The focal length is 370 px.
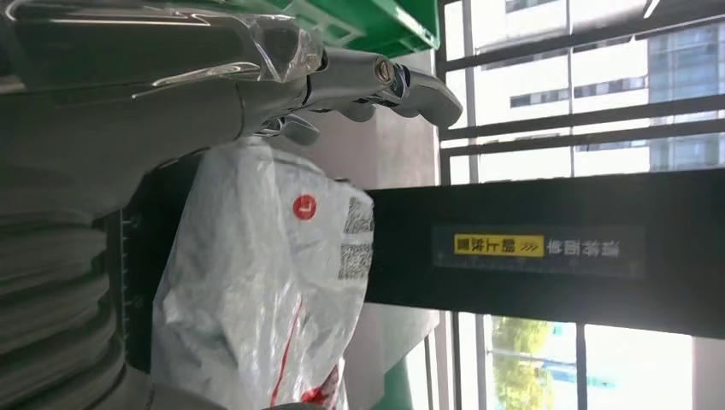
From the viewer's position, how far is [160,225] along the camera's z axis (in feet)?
0.768
